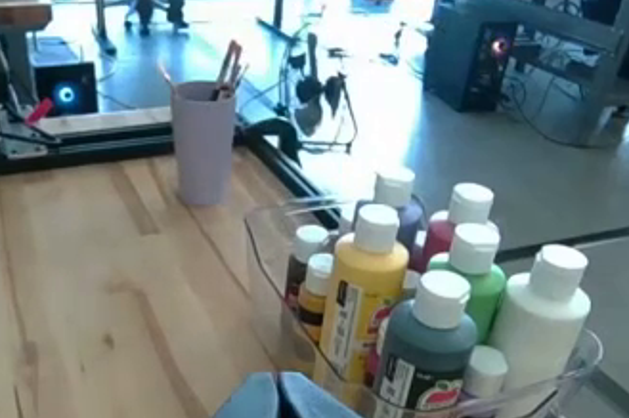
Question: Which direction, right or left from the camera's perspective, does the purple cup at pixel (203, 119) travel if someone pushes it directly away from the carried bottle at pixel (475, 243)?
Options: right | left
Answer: left

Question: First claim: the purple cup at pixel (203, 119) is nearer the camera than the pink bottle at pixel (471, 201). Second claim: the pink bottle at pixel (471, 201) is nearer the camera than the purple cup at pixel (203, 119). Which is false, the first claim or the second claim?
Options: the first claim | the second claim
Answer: the first claim

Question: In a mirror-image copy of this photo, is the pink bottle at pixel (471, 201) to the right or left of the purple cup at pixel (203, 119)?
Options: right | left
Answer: left

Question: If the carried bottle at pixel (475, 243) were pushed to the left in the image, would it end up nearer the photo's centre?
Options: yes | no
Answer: yes

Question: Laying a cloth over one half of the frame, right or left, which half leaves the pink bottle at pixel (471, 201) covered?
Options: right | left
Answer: right

